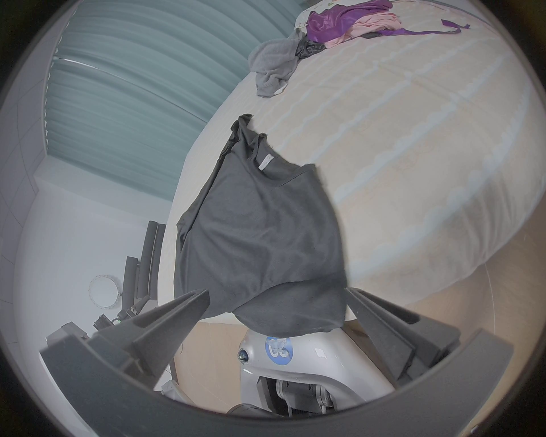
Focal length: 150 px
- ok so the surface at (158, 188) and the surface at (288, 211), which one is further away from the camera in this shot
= surface at (158, 188)
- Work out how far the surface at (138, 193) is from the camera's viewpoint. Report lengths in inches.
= 74.9
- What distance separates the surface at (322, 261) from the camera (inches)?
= 5.5
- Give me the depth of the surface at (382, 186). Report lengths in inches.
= 4.8
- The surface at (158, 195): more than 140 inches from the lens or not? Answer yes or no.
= No.
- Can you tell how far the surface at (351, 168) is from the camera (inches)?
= 5.9
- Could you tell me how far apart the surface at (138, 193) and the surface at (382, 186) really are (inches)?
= 116.7
